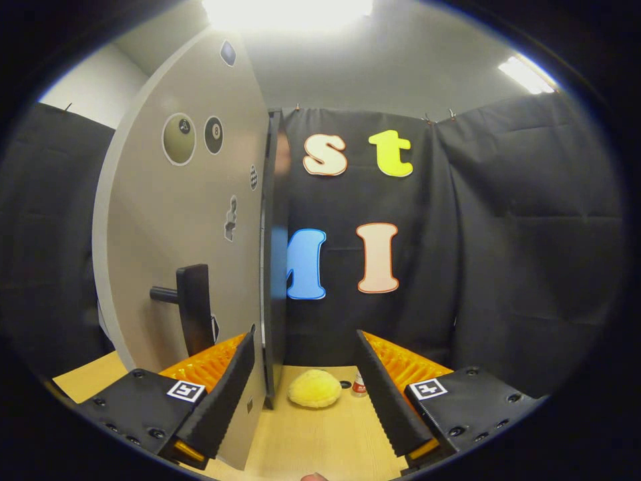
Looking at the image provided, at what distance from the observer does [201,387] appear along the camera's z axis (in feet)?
0.199

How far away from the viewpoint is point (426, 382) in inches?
2.66

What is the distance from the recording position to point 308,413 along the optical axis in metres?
0.505

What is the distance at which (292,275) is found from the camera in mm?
925

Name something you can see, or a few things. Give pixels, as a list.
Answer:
- open shoe cabinet door (188, 220)
- wooden table (308, 441)

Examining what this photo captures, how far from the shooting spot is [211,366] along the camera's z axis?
0.088 m

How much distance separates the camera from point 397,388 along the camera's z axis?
0.072m

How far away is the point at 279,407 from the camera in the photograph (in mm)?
529
